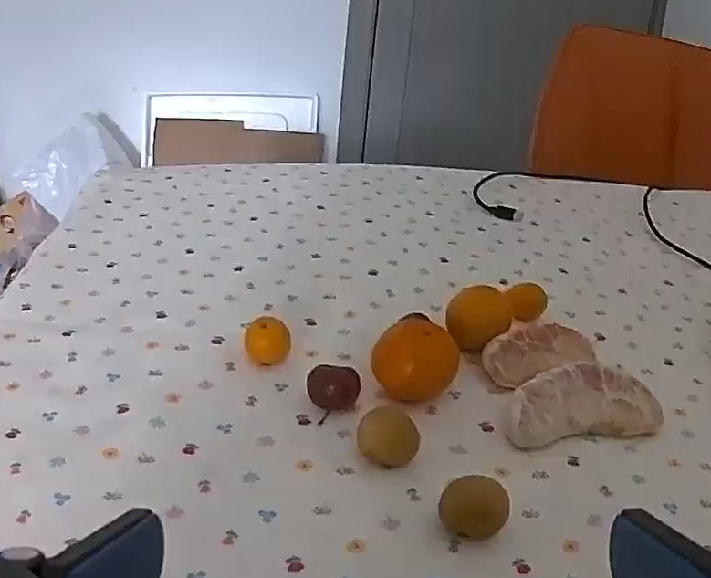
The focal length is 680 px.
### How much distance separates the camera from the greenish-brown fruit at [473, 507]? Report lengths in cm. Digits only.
25.5

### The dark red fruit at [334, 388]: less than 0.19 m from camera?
No.

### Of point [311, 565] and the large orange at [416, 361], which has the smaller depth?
point [311, 565]

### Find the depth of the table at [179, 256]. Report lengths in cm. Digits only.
46.6

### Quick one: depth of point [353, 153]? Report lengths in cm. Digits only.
186.1

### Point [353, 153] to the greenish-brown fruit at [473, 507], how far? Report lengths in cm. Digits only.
167.1

